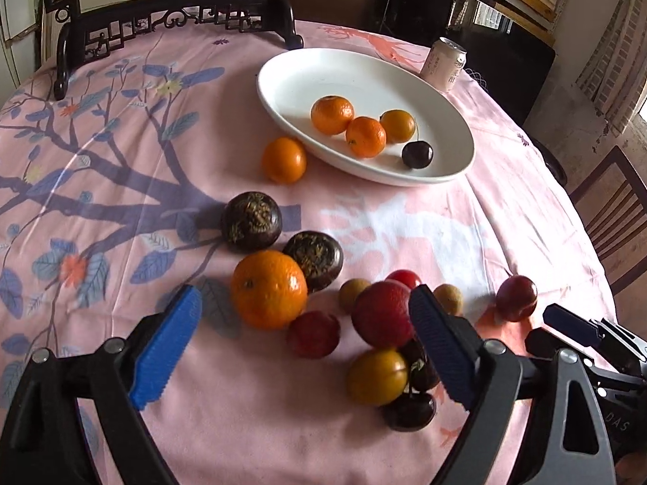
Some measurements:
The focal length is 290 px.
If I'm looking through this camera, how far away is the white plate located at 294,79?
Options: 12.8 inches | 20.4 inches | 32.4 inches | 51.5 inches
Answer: 12.8 inches
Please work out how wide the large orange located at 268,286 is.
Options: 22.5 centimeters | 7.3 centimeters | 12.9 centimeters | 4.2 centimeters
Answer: 4.2 centimeters
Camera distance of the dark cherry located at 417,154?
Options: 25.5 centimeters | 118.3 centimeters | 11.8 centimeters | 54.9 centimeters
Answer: 25.5 centimeters
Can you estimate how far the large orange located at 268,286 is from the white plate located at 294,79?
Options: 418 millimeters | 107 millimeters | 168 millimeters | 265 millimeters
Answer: 265 millimeters
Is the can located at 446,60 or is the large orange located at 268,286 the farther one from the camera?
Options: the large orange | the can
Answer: the can
